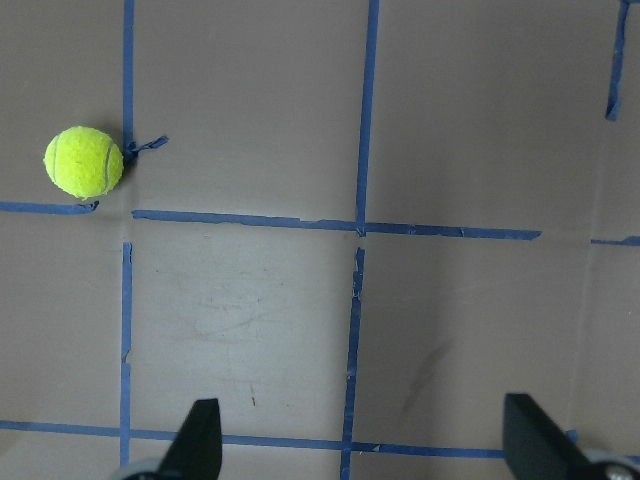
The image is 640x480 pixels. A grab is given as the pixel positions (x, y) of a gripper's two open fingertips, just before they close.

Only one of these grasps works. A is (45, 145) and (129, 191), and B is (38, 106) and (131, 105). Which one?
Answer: A

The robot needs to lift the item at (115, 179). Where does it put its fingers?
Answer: [[87, 209], [92, 117]]

